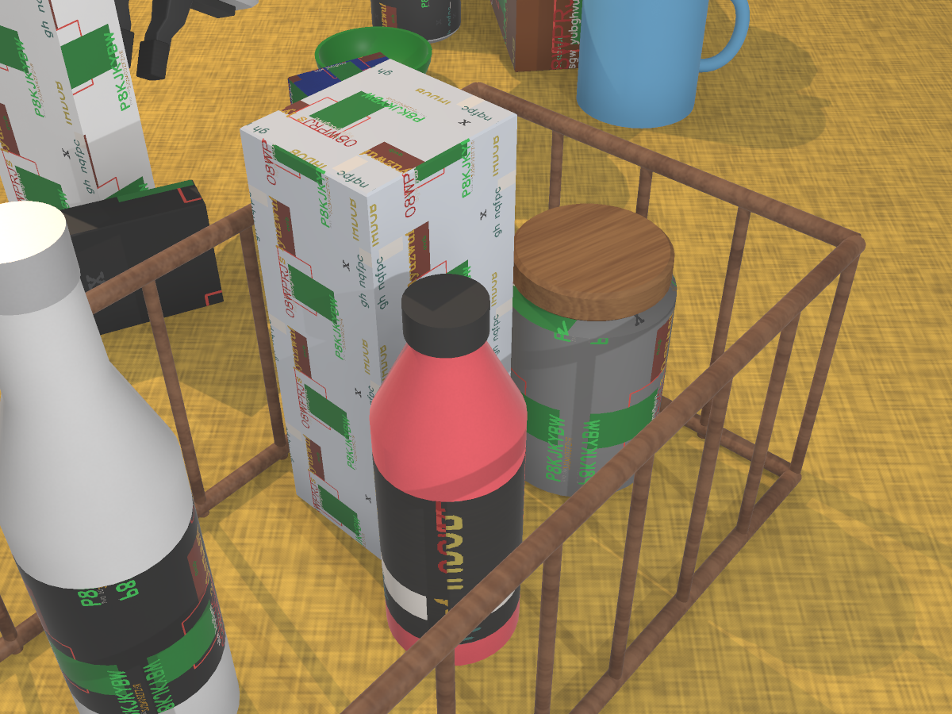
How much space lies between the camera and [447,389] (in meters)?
0.381

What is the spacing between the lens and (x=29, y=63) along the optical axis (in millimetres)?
586

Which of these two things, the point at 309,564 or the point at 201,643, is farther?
the point at 309,564

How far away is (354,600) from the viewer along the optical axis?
0.491 m

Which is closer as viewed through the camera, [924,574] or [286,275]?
[286,275]

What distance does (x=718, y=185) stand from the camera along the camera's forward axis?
48.0 cm

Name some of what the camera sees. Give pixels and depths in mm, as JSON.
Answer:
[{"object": "bottle", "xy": [447, 465], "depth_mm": 388}]

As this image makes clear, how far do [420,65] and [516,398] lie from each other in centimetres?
47.2

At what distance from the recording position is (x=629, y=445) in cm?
36.0

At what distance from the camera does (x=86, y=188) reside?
623mm

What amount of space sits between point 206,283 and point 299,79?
15.0 centimetres

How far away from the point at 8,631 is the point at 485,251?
25.1 centimetres

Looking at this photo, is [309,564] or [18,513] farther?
[309,564]

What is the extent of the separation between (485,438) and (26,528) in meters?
0.150

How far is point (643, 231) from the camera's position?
1.607ft

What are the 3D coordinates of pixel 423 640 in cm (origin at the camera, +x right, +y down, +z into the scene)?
(-1.4, 7.7, 30.4)

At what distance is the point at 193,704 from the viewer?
41.4 cm

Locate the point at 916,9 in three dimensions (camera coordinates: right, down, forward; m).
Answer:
(0.380, -0.299, 0.963)
